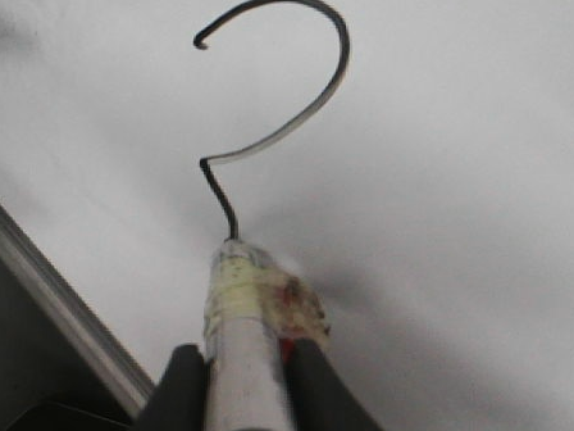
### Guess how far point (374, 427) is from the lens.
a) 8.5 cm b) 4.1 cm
a) 8.5 cm

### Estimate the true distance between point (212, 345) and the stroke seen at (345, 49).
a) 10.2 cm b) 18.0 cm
a) 10.2 cm

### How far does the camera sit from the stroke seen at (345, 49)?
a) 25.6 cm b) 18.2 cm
b) 18.2 cm

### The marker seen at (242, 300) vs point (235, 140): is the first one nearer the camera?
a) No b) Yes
b) Yes

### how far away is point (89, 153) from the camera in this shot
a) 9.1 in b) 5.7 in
a) 9.1 in

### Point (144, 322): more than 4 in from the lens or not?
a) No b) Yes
b) Yes

